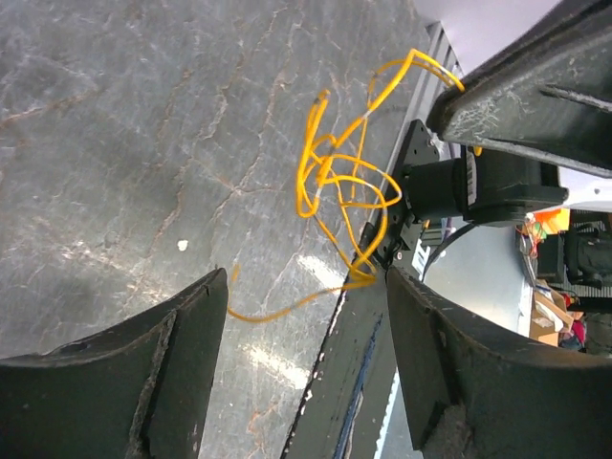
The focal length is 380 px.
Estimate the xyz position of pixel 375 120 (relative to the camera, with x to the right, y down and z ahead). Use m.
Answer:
(0.069, -0.120, 0.406)

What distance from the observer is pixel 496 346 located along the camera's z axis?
74 mm

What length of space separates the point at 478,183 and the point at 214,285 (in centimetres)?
28.8

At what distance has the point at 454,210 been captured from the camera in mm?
383

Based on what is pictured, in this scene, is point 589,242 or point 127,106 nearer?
point 127,106

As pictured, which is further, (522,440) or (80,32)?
(80,32)

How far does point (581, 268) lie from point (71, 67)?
13.033 feet

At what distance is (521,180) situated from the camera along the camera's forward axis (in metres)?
0.32

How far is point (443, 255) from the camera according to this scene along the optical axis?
0.49 metres

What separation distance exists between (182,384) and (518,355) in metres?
0.08

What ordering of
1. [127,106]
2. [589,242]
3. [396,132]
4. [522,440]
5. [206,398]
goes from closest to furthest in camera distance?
[522,440]
[206,398]
[127,106]
[396,132]
[589,242]

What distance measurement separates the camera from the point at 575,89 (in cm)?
12.8

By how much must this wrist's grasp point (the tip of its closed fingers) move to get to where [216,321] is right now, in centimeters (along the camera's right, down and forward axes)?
(-3.1, 1.3, -1.8)

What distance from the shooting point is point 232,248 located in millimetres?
256

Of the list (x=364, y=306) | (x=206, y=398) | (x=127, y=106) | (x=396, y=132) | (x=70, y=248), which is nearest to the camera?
(x=206, y=398)

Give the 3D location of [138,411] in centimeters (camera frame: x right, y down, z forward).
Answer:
(-3.4, 3.5, 7.2)

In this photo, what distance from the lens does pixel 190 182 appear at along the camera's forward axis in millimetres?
237

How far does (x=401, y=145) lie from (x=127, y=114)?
0.31 meters

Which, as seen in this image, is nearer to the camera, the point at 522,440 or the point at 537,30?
the point at 522,440

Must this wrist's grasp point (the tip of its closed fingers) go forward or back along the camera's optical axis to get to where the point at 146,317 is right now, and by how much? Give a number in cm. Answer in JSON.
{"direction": "back", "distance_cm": 5.3}

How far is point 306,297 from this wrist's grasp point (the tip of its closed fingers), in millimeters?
161

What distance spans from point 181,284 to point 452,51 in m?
0.57

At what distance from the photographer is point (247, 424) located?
0.25 metres

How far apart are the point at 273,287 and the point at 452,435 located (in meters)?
0.21

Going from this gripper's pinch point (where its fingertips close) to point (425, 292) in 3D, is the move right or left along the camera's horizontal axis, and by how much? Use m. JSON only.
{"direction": "right", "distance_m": 0.038}

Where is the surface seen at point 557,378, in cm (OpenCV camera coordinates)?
(3.1, 1.9, 4.7)

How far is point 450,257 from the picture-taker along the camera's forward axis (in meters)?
0.51
